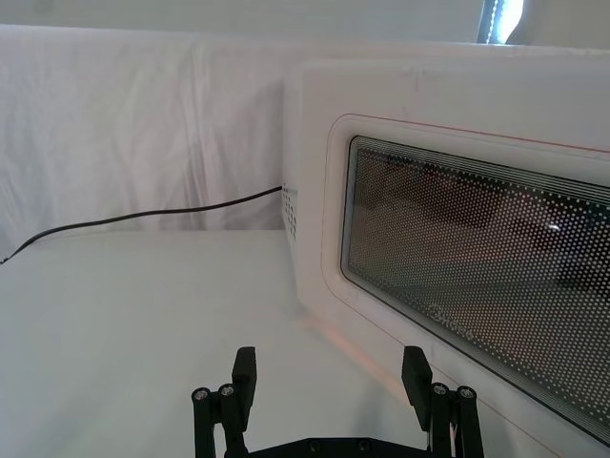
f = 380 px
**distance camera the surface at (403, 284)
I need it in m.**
0.287 m

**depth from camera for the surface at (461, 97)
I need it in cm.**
21.3 cm

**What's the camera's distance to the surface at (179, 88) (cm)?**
60.9 cm

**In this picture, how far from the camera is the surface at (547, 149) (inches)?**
7.2 in

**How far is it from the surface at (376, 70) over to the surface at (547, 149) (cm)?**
12.8 cm

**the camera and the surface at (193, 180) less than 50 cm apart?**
nope

